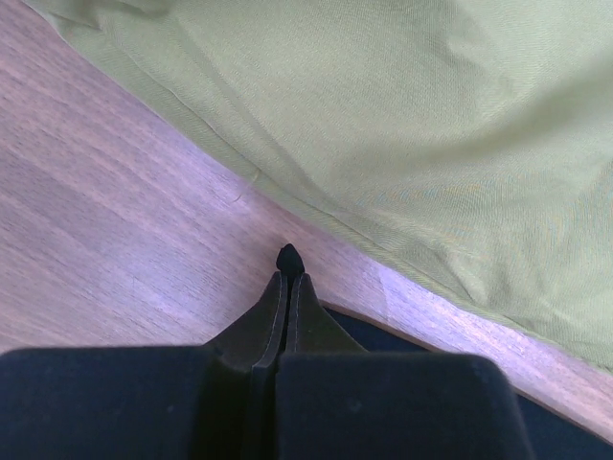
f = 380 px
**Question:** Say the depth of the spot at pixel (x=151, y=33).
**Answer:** Approximately 4.3 inches.

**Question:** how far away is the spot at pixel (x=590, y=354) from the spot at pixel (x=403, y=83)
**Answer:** Approximately 4.7 inches.

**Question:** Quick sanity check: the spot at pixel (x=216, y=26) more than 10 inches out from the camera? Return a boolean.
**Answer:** False

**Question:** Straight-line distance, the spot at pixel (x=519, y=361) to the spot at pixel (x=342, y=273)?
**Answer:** Approximately 3.6 inches.

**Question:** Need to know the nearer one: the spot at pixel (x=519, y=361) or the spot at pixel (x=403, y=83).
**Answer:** The spot at pixel (x=403, y=83).

